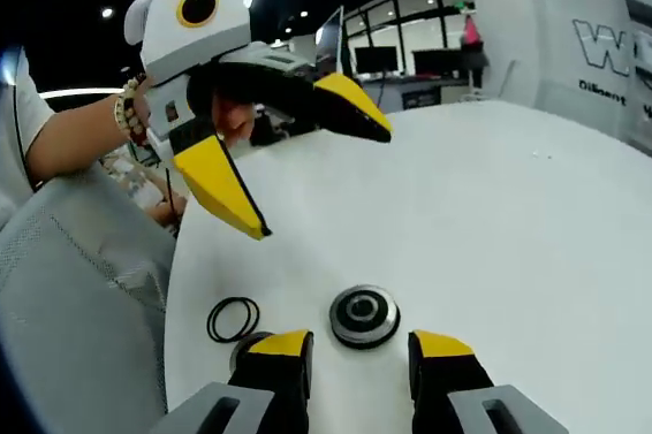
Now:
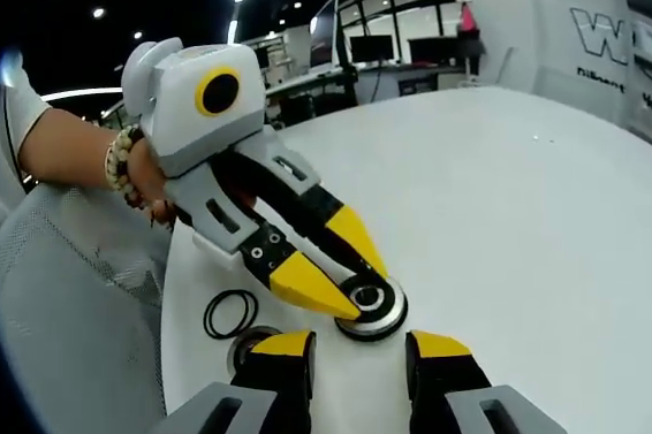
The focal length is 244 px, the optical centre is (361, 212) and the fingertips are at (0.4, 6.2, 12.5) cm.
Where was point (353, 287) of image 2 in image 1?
[349, 298]
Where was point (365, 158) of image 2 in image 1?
[367, 170]
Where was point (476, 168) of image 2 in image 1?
[475, 184]
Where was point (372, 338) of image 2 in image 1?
[367, 346]
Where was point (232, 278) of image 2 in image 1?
[235, 285]
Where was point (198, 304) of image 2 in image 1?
[202, 309]
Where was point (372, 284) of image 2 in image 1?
[367, 296]
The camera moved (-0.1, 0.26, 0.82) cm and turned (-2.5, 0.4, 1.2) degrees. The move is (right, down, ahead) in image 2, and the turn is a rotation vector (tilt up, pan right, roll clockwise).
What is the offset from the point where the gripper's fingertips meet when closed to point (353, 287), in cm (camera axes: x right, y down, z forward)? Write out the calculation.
Same point in image 1: (349, 298)
Lens distortion: small
With the camera's turn undone = (349, 298) rotated by (2.5, -0.4, -1.2) degrees = (349, 286)
Parallax in x = 349 - 353 = -4 px, too small to triangulate
Depth by eye ≈ 13.5 cm
Right of the camera ≈ -0.5 cm
Down from the camera ≈ 4.3 cm
From the fingertips = (right, down, depth) - fingertips = (-0.5, 4.3, 13.5) - (0.4, 6.2, 12.5) = (-0.9, -1.9, 1.0) cm
Would closing now pinch that exact spot? no
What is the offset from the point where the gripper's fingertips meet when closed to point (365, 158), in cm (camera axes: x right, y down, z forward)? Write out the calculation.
Same point in image 1: (367, 170)
Lens distortion: small
With the camera's turn undone = (367, 170) rotated by (2.5, -0.4, -1.2) degrees = (364, 159)
Parallax in x = 364 - 365 = -1 px, too small to triangulate
Depth by eye ≈ 32.8 cm
Right of the camera ≈ 0.6 cm
Down from the camera ≈ -7.5 cm
From the fingertips = (right, down, depth) - fingertips = (0.6, -7.5, 32.8) - (0.4, 6.2, 12.5) = (0.2, -13.7, 20.3) cm
Would closing now pinch that exact spot? no
